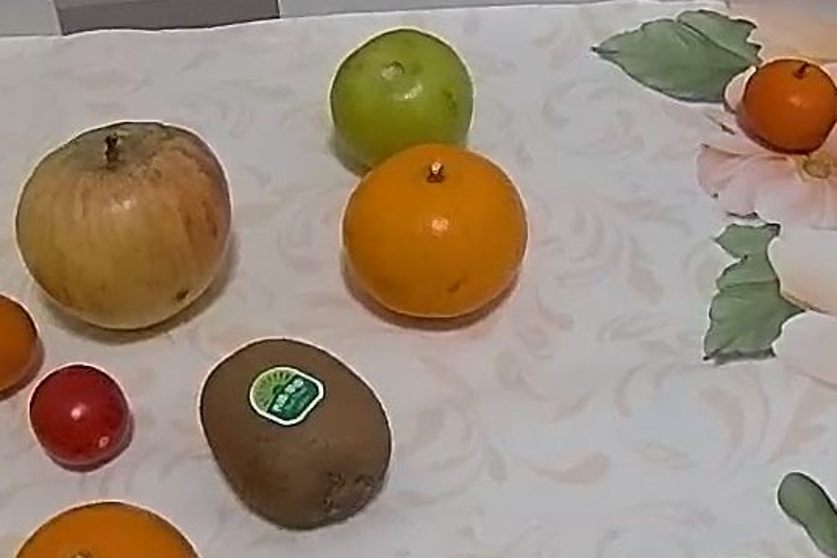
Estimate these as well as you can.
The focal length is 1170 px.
> Horizontally, relative to the kiwi, is the large apple left or right in the picture?
Left.
> Is the kiwi under 8 centimeters wide? Write 1 for yes and 0 for no.
1
> When the large apple is moved to the kiwi, is the motion up or down in the image?
Down.
